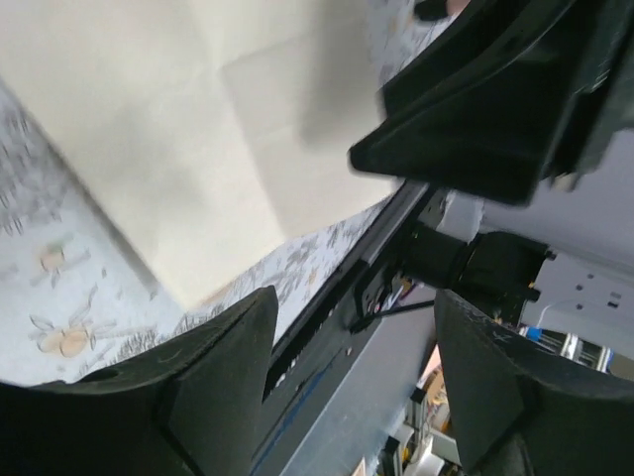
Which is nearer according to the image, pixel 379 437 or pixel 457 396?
pixel 457 396

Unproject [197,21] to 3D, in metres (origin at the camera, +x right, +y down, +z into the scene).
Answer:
(-0.051, -0.093, 0.188)

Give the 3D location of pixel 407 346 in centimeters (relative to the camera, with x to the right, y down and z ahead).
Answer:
(14.6, 17.4, 67.0)

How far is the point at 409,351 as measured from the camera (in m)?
0.689

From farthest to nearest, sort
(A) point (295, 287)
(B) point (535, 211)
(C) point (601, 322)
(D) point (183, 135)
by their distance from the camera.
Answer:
(B) point (535, 211)
(C) point (601, 322)
(A) point (295, 287)
(D) point (183, 135)

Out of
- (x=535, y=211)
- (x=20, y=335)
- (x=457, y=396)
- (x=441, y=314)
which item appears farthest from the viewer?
(x=535, y=211)

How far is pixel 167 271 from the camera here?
0.725 feet

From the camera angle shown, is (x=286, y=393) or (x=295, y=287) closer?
(x=295, y=287)

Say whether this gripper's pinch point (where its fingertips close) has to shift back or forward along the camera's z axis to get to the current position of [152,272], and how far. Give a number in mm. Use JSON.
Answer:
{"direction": "forward", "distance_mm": 60}

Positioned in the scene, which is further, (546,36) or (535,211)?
(535,211)

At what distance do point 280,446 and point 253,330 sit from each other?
1.092 ft

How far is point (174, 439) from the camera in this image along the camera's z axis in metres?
0.070

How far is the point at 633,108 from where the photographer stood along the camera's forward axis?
153 mm

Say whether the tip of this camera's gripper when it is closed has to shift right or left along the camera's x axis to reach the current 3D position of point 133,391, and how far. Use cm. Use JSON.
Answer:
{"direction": "left", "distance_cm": 3.7}

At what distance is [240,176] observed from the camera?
0.237 meters

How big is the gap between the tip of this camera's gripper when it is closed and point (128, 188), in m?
0.109

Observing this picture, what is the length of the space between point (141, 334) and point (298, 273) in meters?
0.130

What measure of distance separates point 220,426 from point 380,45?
29.1 cm

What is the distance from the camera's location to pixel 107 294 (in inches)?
7.86

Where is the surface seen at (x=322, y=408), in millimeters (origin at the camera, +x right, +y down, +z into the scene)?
(6, 182, 454)

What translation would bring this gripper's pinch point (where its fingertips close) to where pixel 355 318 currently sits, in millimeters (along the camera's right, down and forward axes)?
(28, 64, 294)

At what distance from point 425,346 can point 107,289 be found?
671 millimetres

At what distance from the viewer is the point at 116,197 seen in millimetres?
187

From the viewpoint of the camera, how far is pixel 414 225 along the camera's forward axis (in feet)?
1.545

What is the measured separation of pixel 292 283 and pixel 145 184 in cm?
15.3

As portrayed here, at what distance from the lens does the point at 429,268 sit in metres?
0.446

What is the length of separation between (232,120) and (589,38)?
6.28 inches
